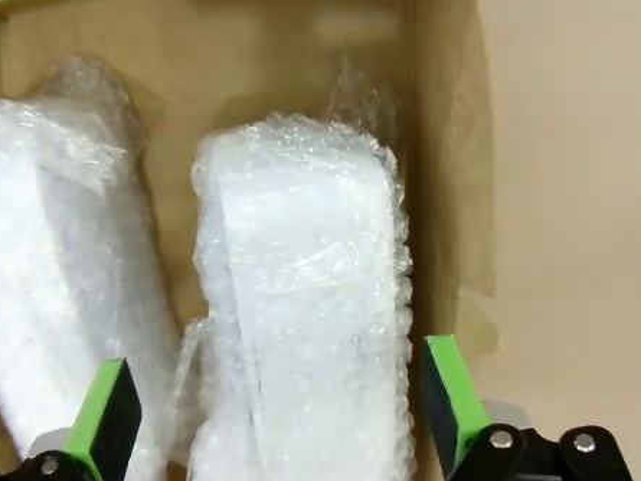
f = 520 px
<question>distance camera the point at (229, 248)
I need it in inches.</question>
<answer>Around 5.5 in</answer>
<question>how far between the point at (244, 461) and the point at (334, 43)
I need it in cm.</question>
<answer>Around 15.8 cm</answer>
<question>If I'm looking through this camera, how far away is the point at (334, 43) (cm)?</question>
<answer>Around 19.7 cm</answer>
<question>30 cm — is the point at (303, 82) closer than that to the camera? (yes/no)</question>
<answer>Yes</answer>
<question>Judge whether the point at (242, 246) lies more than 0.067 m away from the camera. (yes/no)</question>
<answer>Yes</answer>
